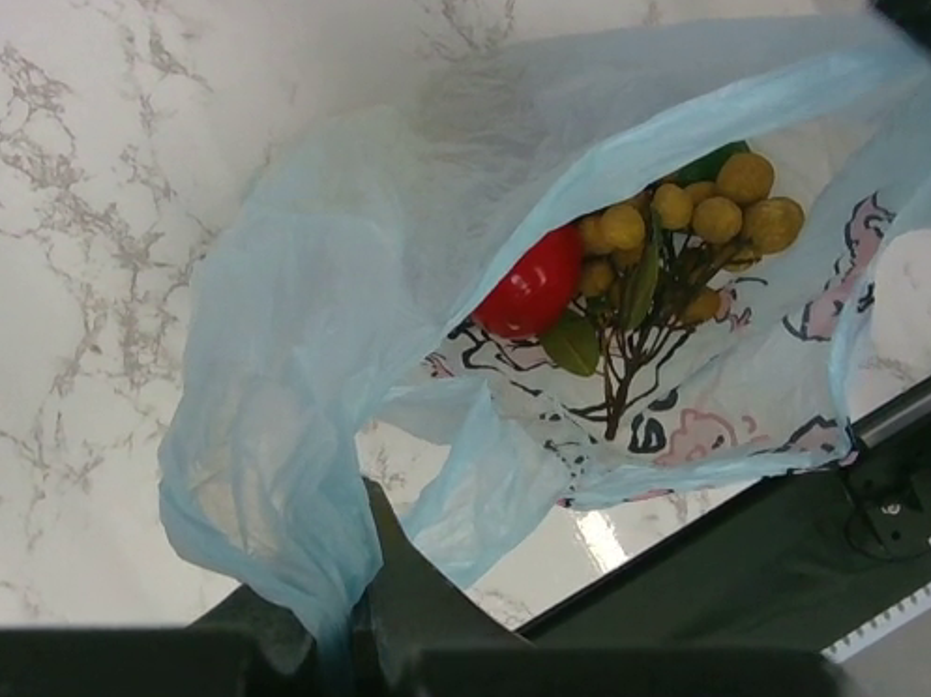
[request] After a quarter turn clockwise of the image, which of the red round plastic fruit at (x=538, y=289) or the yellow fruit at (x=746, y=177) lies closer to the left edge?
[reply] the red round plastic fruit
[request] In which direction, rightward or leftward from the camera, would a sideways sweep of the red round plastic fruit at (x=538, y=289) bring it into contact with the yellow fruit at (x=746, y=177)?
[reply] rightward
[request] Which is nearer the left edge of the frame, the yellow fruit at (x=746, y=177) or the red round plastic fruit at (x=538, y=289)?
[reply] the red round plastic fruit
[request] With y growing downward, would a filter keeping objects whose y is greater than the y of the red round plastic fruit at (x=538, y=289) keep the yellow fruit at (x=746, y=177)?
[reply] no
